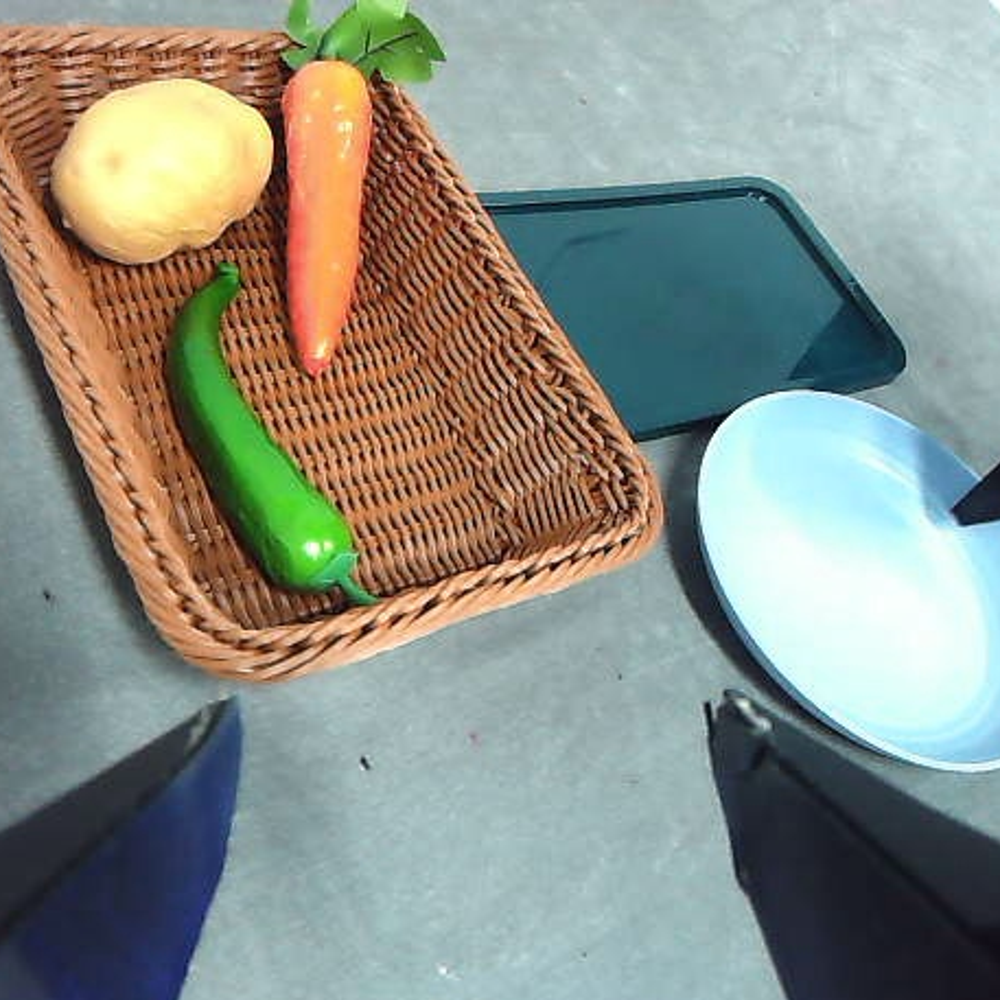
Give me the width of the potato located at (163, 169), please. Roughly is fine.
approx. 9cm

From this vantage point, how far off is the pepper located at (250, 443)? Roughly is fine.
approx. 36cm

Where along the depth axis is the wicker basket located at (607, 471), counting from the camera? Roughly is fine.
approx. 39cm

